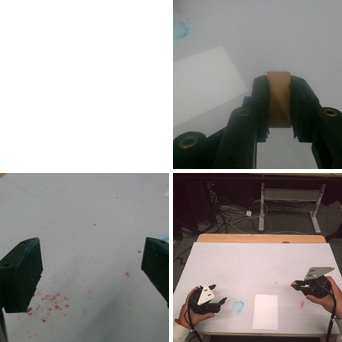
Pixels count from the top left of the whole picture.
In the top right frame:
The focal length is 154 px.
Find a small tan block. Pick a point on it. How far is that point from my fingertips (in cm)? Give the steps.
Where the fingertips would meet: at (277, 93), depth ≈ 11.2 cm
Small tan block: at (279, 101), depth ≈ 9.8 cm
Forward = object depth - fingertip depth = 9.8 - 11.2 = -1.4 cm
Right of the fingertips ≈ 0.0 cm
Down from the fingertips ≈ 0.4 cm
Total distance = sqrt(forward^2 + right^2 + down^2) = sqrt((-1.4)^2 + 0.0^2 + 0.4^2) = 1.5 cm
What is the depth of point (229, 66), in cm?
24.6
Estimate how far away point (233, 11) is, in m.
0.308
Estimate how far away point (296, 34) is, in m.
0.294
